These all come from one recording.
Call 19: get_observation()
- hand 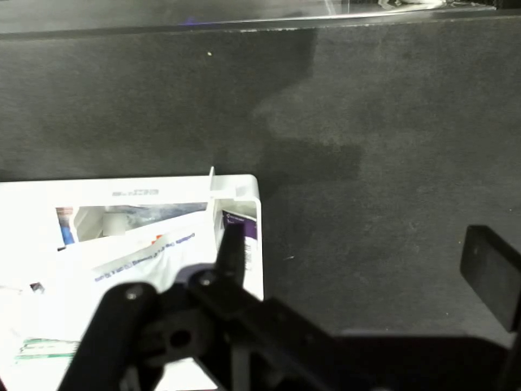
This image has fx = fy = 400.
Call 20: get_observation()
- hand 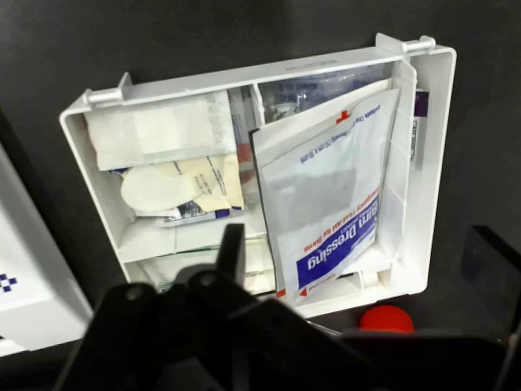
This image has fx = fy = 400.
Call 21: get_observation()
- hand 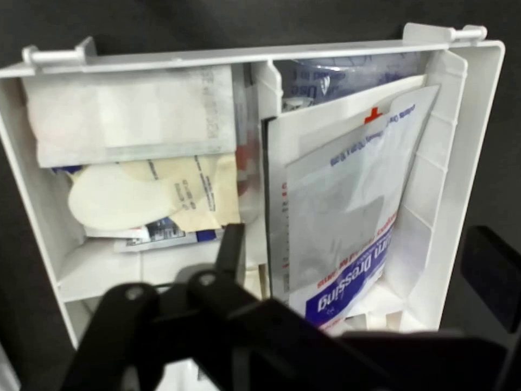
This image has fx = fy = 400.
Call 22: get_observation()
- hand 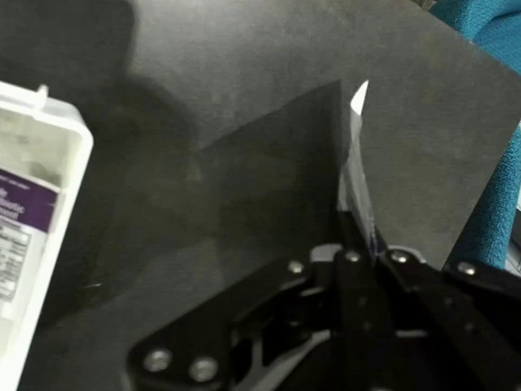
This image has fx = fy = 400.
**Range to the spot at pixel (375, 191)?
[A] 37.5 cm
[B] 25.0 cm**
B

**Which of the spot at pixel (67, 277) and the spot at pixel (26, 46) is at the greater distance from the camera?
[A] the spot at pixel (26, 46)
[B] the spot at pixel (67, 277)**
B

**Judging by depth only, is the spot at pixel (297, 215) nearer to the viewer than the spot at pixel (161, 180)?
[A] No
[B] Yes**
A

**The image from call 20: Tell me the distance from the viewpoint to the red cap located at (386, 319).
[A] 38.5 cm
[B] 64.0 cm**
A

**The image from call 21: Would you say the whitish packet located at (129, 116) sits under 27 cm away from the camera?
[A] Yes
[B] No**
A

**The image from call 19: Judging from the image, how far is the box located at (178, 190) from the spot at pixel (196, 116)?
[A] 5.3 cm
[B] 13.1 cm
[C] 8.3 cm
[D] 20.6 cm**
A

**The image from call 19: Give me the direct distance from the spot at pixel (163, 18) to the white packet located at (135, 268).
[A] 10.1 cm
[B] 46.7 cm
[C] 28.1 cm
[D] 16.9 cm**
D

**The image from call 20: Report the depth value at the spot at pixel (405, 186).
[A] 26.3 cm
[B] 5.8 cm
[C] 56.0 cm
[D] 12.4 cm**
A

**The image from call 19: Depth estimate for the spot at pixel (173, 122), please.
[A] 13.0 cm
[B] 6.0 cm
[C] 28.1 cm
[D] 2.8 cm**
C

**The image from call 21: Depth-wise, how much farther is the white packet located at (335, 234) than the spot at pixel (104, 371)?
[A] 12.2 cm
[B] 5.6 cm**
A

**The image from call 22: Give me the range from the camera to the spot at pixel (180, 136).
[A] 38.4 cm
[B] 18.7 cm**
B

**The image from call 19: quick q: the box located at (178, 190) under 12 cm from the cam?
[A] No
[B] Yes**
A

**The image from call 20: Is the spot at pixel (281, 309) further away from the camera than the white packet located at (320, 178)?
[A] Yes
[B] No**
B

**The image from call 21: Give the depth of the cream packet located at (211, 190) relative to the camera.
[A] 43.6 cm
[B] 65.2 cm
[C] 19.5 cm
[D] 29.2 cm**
C

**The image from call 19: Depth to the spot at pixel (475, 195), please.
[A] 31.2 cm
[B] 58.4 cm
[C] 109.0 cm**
A

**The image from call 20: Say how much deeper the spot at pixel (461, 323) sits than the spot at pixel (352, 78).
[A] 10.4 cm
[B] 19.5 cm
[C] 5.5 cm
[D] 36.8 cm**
B

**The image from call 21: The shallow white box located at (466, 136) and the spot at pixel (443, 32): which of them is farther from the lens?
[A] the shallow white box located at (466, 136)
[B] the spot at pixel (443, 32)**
A

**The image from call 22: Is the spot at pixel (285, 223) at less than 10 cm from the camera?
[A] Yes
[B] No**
B

